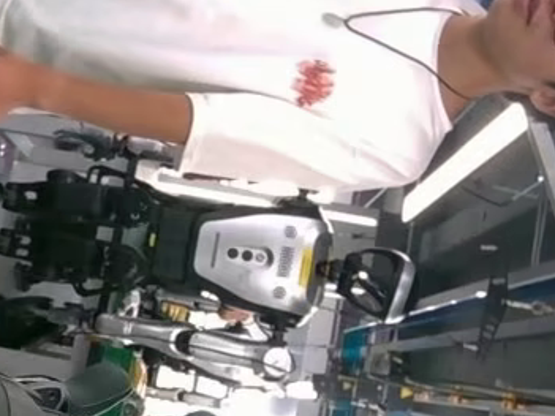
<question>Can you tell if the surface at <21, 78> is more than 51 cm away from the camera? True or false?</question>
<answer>true</answer>
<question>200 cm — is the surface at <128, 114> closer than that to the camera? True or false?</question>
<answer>true</answer>
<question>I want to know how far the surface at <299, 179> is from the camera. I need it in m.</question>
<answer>approximately 1.103 m</answer>
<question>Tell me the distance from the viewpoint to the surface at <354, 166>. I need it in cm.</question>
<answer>approximately 110.4 cm</answer>
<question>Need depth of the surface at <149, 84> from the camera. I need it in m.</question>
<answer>approximately 1.054 m</answer>
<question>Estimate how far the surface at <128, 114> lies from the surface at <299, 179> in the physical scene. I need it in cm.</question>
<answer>approximately 29.2 cm</answer>
